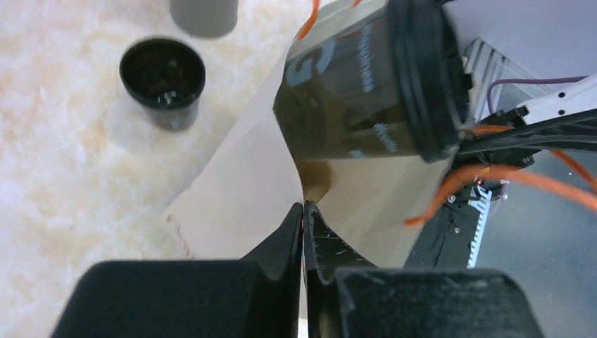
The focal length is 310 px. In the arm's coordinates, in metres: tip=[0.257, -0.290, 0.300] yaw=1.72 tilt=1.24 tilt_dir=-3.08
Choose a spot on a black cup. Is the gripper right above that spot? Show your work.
Black cup: at (162, 67)
Going straight down, the gripper lands at: (250, 255)
Offset right in the picture ≈ -0.133 m
Offset up in the picture ≈ 0.222 m
Picture right, in the arm's axes = (cos(yaw), sin(yaw)) = (cos(1.72), sin(1.72)) = (-0.149, 0.989)
Picture up, in the arm's axes = (-sin(yaw), cos(yaw)) = (-0.989, -0.149)
Move = offset right × picture right + offset up × picture up = -0.133 × (-0.149, 0.989) + 0.222 × (-0.989, -0.149) = (-0.200, -0.165) m
Target = tip + move = (0.257, -0.290) + (-0.200, -0.165) = (0.057, -0.455) m
Length of the move = √((-0.200)² + (-0.165)²) = 0.259 m
Lined up (within 0.02 m)? 0.259 ≥ 0.02, so no
